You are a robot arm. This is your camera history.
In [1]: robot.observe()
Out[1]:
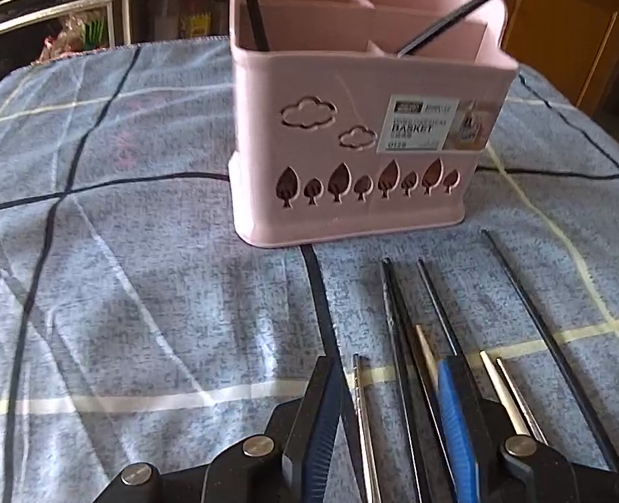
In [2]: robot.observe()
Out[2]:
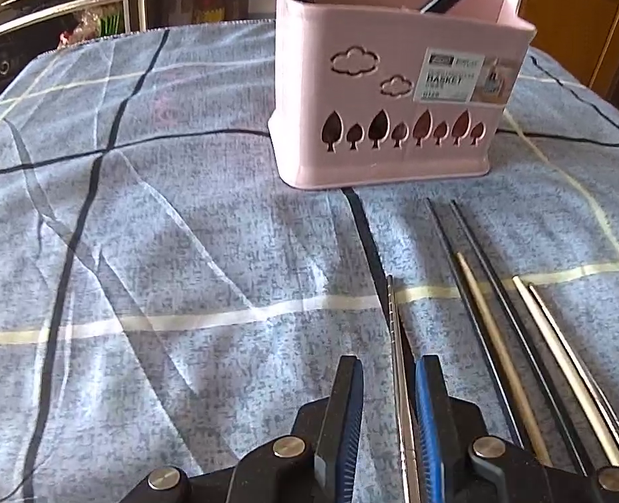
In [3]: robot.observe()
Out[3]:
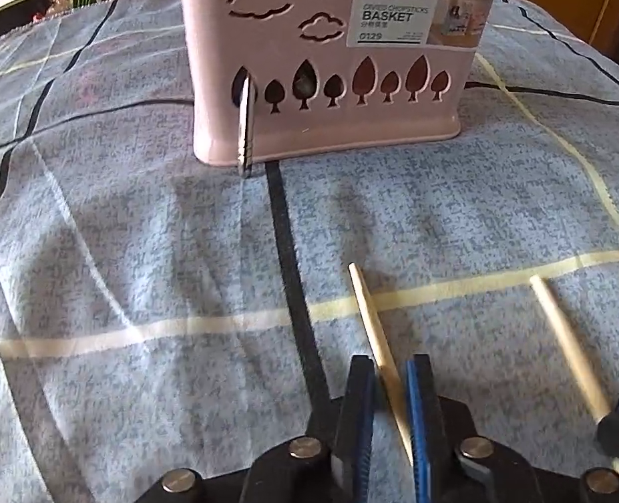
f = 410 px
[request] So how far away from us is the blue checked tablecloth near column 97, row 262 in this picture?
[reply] 6.0 in
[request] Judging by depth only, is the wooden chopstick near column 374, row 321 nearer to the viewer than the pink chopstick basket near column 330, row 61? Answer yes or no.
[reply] Yes
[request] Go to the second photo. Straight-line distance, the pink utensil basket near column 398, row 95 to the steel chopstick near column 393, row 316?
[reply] 4.8 in
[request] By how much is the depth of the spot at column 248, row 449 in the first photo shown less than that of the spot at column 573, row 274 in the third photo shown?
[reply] 2.7 in
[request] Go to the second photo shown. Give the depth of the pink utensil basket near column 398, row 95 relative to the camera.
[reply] 8.4 in
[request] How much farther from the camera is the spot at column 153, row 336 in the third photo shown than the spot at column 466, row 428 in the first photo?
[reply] 2.1 in
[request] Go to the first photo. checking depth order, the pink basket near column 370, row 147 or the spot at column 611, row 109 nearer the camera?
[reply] The pink basket near column 370, row 147
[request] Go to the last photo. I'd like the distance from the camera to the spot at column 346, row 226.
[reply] 6.5 in
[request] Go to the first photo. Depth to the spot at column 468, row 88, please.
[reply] 7.2 in
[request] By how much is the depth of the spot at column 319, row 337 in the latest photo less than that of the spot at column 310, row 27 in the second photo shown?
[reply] 1.7 in
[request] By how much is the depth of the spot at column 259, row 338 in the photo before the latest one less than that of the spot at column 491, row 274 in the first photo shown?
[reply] 2.0 in
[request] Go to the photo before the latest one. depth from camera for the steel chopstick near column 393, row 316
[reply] 7.1 in
